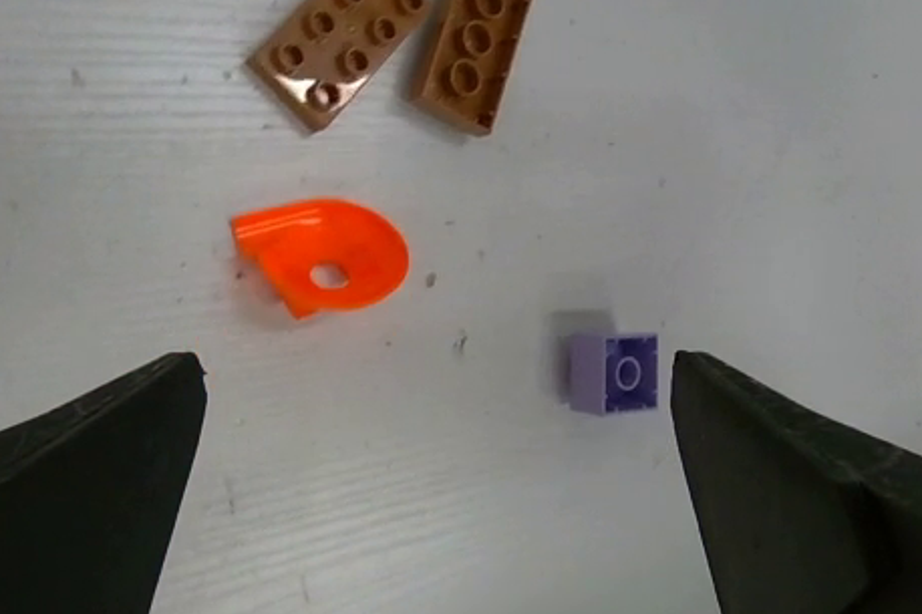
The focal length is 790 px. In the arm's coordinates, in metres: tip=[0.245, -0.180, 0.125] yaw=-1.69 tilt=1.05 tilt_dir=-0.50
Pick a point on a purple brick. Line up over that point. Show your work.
Purple brick: pixel (610, 367)
Spot straight below the gripper: (237, 349)
Offset right in the image: about 0.143 m
Offset up in the image: about -0.010 m
Image right, in the arm's axes = (cos(yaw), sin(yaw)) = (cos(-1.69), sin(-1.69)) = (-0.119, -0.993)
Image up, in the arm's axes = (-sin(yaw), cos(yaw)) = (0.993, -0.119)
Move = offset right * image right + offset up * image up = 0.143 * (-0.119, -0.993) + (-0.010) * (0.993, -0.119) = (-0.027, -0.141) m
Goal = tip + move = (0.245, -0.180) + (-0.027, -0.141) = (0.218, -0.321) m
Length of the move = sqrt((-0.027)^2 + (-0.141)^2) = 0.144 m
Lined up to begin with (within 0.02 m)? 0.144 >= 0.02, so no
